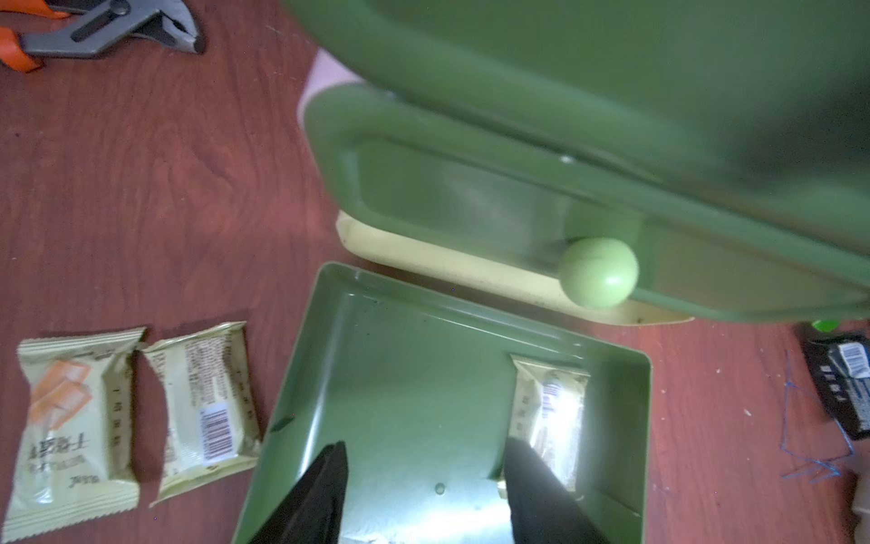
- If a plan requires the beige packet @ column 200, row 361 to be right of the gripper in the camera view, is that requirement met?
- no
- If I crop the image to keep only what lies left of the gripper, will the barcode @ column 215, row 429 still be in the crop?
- yes
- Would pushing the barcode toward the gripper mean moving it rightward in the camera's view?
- yes
